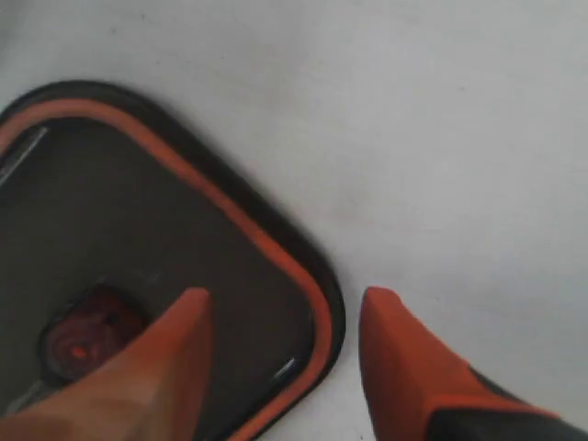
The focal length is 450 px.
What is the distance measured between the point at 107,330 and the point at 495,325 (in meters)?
0.15

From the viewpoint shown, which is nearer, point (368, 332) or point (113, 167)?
point (368, 332)

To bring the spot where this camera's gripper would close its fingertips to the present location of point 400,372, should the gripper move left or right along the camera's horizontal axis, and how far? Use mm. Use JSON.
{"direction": "right", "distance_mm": 21}

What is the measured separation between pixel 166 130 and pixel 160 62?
0.02m

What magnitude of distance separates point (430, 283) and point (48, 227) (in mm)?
148

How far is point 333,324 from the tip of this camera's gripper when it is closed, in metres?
0.06

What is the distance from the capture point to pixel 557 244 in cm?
17.1

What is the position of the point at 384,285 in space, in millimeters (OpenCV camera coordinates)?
(36, 34, 179)

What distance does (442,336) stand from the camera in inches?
7.23

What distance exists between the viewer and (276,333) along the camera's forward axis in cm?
18.4

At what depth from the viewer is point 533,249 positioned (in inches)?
6.76

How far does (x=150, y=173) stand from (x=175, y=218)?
19 mm

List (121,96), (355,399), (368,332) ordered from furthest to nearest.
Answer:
1. (355,399)
2. (121,96)
3. (368,332)

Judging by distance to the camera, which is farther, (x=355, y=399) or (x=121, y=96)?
(x=355, y=399)

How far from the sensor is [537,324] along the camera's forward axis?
7.06 inches

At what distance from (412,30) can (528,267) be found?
9.9 cm

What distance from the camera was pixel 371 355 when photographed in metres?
0.11

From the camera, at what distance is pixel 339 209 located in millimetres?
172

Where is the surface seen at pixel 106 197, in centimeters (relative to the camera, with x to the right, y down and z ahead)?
(-7.0, -0.1, 17.2)

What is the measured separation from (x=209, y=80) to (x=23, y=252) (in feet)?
0.32

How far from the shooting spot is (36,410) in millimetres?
64

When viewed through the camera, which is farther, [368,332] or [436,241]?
[436,241]

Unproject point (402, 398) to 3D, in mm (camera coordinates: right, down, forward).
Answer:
(20, 37, 85)

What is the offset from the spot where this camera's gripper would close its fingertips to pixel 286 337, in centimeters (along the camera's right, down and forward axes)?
(-0.2, 2.4, 6.4)

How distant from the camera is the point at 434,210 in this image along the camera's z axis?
0.17 m

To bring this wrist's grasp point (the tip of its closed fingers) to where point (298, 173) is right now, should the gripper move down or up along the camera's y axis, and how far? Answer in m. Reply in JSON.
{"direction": "up", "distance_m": 0.042}

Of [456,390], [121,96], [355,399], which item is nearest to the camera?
[456,390]
